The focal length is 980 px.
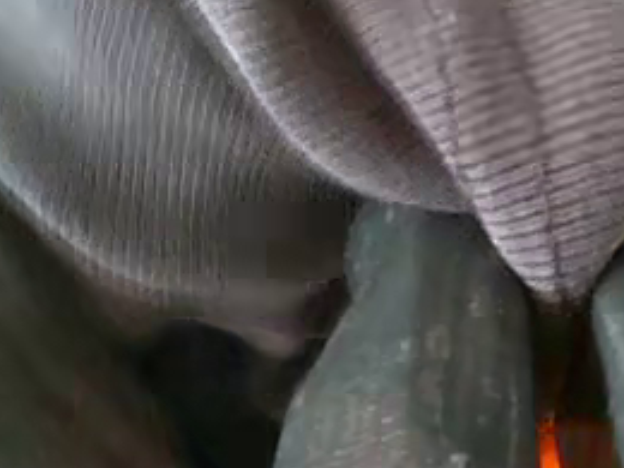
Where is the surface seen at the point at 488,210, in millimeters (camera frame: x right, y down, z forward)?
(11, -2, 62)

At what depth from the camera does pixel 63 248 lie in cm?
9.0

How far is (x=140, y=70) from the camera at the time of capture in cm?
7.7

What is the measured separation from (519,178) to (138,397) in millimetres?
51

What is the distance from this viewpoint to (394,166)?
0.222ft

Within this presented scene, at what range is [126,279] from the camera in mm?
88

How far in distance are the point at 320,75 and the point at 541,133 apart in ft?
0.054

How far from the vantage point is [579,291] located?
0.063 metres

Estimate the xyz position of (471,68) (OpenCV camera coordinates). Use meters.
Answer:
(0.010, -0.011, 0.062)

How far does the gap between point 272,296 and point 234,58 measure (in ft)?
0.071

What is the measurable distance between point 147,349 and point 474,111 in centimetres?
4.7

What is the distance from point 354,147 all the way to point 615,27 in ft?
0.066

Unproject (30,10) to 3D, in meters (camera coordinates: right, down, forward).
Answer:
(-0.023, -0.018, 0.080)

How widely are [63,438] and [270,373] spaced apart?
0.064ft

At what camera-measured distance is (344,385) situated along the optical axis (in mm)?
61

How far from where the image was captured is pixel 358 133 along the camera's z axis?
2.68 inches

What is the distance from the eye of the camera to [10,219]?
89 millimetres

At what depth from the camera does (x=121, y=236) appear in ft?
0.275
